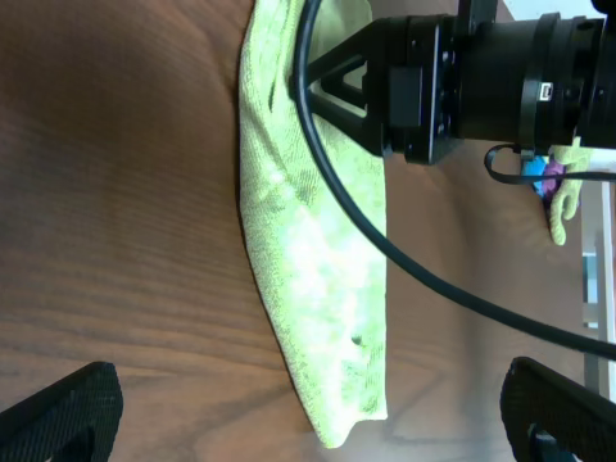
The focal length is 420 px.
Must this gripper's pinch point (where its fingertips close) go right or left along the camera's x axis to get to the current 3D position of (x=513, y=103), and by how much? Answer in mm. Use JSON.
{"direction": "right", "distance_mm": 94}

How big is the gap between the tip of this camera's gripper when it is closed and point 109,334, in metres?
0.129

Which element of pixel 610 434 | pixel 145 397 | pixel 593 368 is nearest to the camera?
pixel 610 434

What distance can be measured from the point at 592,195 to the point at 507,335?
2.738 feet

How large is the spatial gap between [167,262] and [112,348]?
0.047 m

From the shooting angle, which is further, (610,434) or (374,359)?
(374,359)

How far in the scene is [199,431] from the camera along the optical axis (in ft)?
0.716

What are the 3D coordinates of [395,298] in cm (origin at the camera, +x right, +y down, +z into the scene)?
(7.6, 5.8, 36.0)

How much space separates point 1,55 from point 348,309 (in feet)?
0.768

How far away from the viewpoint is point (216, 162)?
235 millimetres

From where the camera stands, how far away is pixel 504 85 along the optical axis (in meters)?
0.184

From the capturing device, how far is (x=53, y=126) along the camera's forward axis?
17.6cm

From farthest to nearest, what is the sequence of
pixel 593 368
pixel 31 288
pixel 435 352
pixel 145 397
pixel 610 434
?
1. pixel 593 368
2. pixel 435 352
3. pixel 145 397
4. pixel 31 288
5. pixel 610 434

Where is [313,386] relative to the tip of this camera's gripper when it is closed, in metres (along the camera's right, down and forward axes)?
(0.006, 0.067, 0.175)

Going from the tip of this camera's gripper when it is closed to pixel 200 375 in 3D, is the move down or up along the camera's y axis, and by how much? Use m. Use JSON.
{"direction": "down", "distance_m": 0.043}

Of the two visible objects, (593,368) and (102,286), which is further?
(593,368)

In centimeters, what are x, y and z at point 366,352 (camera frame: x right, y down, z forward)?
(4.3, 8.9, 30.6)

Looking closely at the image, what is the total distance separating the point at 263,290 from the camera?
251 mm

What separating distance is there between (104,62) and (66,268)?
9.7 cm

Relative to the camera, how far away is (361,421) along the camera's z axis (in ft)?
1.041

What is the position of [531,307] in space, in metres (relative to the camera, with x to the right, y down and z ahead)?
(0.335, 0.115, 0.623)

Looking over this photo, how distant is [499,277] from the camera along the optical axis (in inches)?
21.15

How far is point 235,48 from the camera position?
9.82 inches

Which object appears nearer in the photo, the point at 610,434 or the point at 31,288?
the point at 610,434

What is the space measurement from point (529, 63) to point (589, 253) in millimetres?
1162

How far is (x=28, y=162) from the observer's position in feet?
0.554

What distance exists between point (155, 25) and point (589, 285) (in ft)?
4.071
